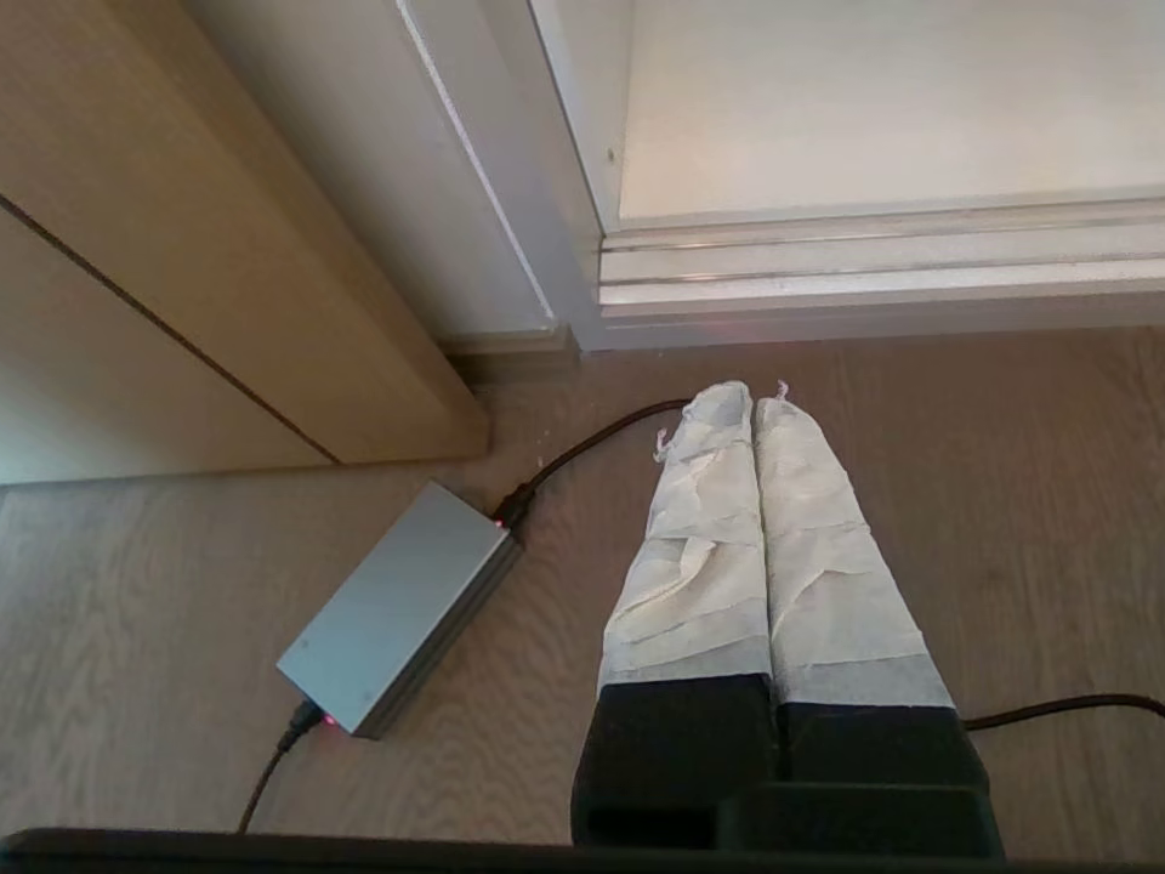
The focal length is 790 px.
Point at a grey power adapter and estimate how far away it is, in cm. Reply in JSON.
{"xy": [396, 625], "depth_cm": 67.8}
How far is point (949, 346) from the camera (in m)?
0.80
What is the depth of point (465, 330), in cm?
77.5
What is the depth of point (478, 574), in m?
0.70
